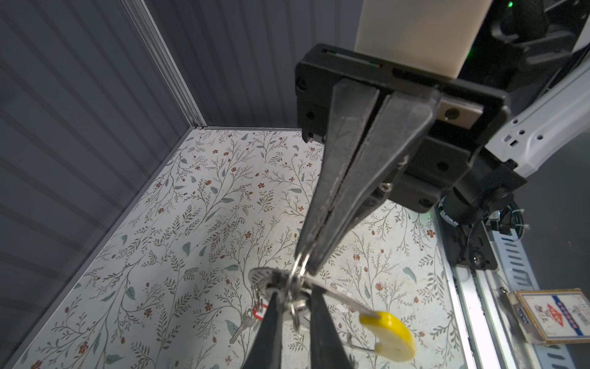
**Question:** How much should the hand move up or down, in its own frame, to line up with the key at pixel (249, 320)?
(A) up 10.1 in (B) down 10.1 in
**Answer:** (B) down 10.1 in

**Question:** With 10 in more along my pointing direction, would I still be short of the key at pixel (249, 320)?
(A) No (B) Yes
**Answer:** (A) No

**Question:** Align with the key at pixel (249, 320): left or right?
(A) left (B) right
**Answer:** (A) left

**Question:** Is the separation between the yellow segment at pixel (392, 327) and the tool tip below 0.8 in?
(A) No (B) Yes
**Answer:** (A) No

